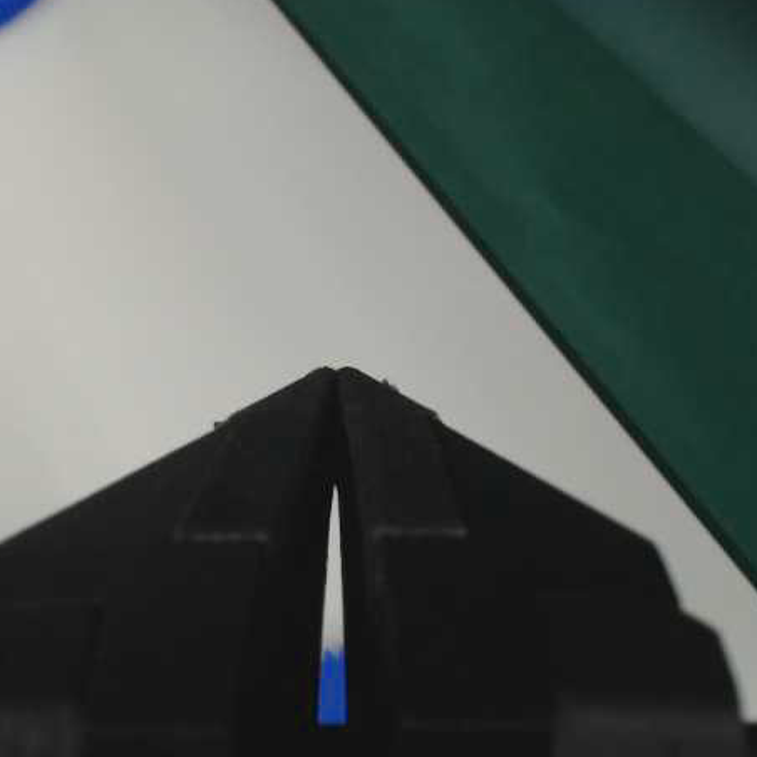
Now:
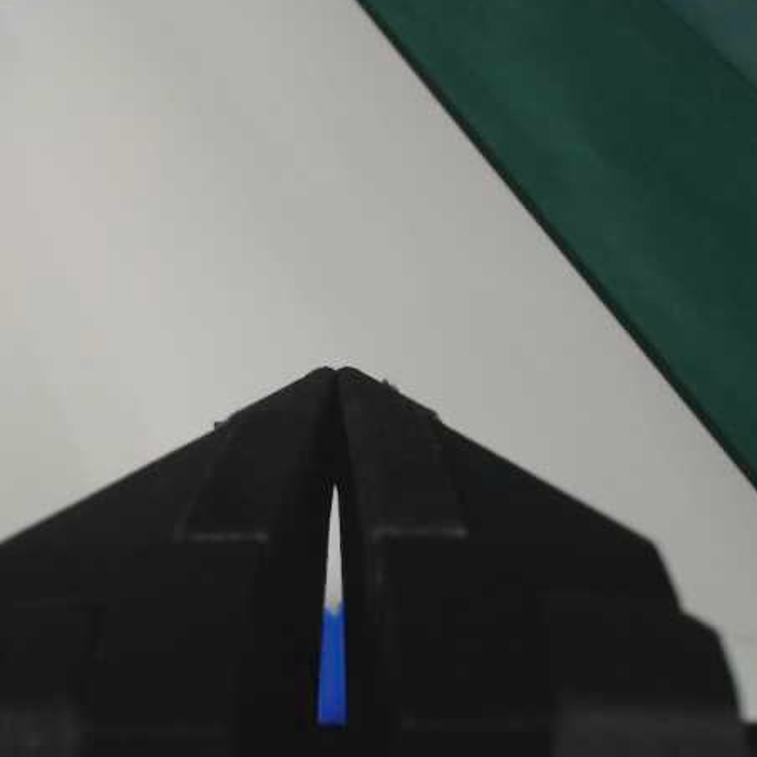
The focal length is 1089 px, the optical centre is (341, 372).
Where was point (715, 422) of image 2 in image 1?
[668, 465]
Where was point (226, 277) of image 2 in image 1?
[195, 328]
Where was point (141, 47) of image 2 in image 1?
[109, 102]
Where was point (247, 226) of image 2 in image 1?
[214, 278]
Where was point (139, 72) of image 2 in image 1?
[108, 127]
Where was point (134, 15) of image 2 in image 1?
[102, 71]
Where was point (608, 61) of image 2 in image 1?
[561, 113]
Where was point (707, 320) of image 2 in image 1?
[659, 365]
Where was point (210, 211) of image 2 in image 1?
[178, 264]
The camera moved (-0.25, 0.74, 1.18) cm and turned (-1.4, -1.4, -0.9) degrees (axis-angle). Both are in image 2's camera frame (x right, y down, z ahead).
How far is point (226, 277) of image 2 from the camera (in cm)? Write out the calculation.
In image 1: (195, 328)
Lens distortion: small
With the camera's turn undone = (195, 328) rotated by (1.4, 1.4, 0.9) degrees = (223, 299)
Shift in y = 299 - 277 = 22 px
Pixels from centre = 299 - 372 = -73 px
Depth = (focal length * move down - pixels from centre * move ahead) / shift = (1089 * 0.74 - (-73) * 1.18) / 22 = (805.86 - (-86.14)) / 22 = 892 / 22 = 40.5 cm
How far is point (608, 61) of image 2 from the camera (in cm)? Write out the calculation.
In image 1: (561, 113)
Lens distortion: small
With the camera's turn undone = (561, 113) rotated by (1.4, 1.4, 0.9) degrees = (595, 87)
Shift in y = 87 - 61 = 26 px
Pixels from centre = 87 - 372 = -285 px
Depth = (focal length * move down - pixels from centre * move ahead) / shift = (1089 * 0.74 - (-285) * 1.18) / 26 = (805.86 - (-336.3)) / 26 = 1142.16 / 26 = 43.9 cm
